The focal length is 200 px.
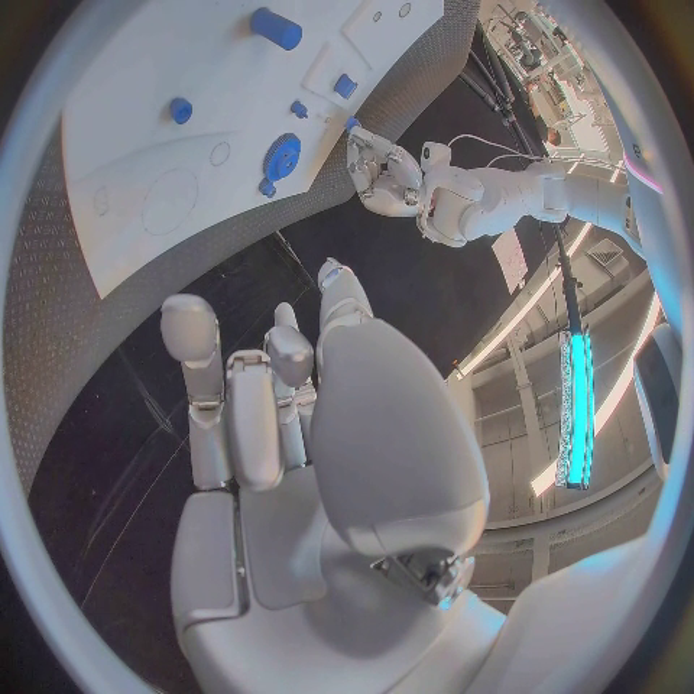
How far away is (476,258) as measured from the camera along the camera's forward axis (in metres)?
0.92

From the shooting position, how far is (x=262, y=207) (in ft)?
0.95

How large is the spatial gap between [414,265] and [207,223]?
1.02 metres

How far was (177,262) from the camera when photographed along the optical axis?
19.6 centimetres

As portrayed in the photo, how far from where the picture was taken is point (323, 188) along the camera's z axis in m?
0.44

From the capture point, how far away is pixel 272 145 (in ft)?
0.62

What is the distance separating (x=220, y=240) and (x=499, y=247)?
1328 mm

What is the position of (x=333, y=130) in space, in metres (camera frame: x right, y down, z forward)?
(-0.013, -0.295, 0.257)

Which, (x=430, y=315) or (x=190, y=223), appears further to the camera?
(x=430, y=315)

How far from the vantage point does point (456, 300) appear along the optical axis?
39.50 inches

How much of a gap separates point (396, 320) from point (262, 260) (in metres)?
0.78

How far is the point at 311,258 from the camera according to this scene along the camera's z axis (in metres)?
1.11

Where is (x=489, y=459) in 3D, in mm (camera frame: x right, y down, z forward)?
(2047, 1247, 2063)

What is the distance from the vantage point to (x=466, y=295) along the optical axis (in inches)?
38.67

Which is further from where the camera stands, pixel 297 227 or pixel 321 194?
pixel 297 227

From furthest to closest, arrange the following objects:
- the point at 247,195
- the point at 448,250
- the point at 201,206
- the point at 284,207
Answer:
the point at 448,250 → the point at 284,207 → the point at 247,195 → the point at 201,206

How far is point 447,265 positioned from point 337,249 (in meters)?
0.63
